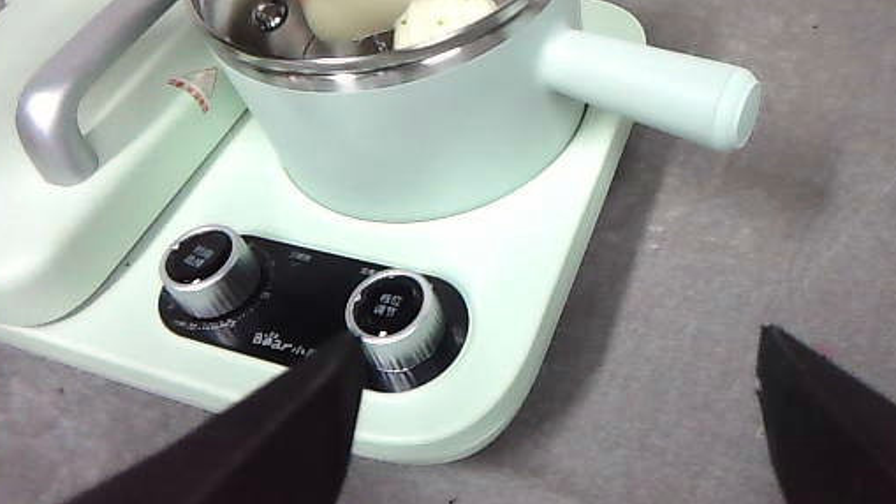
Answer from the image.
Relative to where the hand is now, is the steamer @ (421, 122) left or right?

Left.

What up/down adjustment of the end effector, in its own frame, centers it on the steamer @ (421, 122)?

Down by 2.1 centimetres.

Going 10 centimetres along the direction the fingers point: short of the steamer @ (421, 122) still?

Yes.

